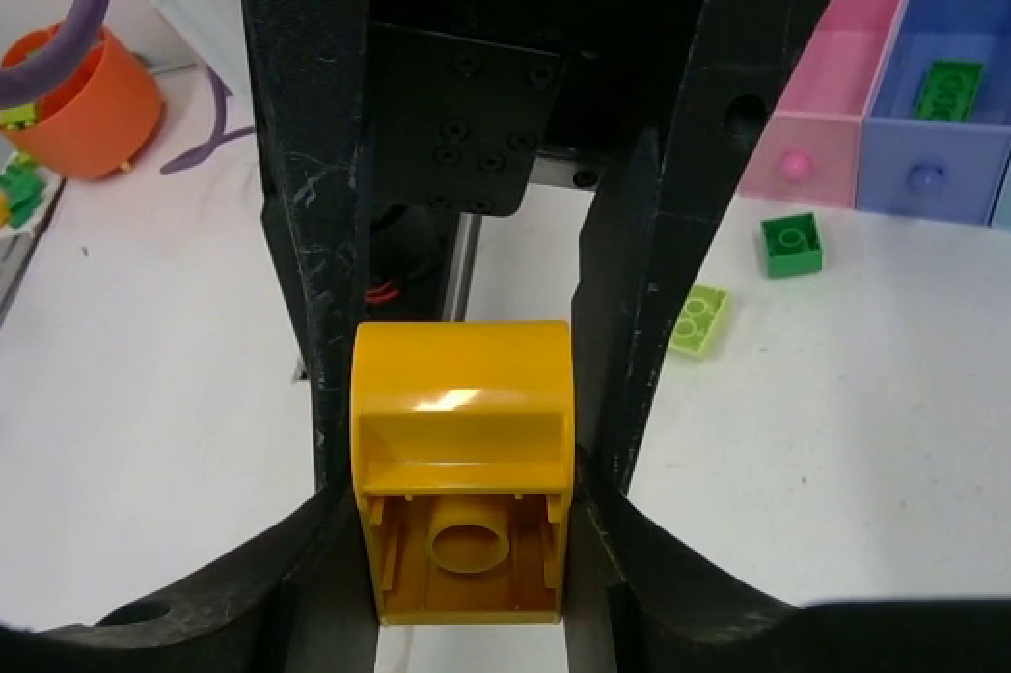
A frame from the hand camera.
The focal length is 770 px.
[request] To look directly at the green brick at (792, 238), should a person facing the camera head-on turn left or right?
[reply] left
[request] If the robot was trying to centre the green brick at (792, 238), did its aim overshoot to the right?
[reply] no
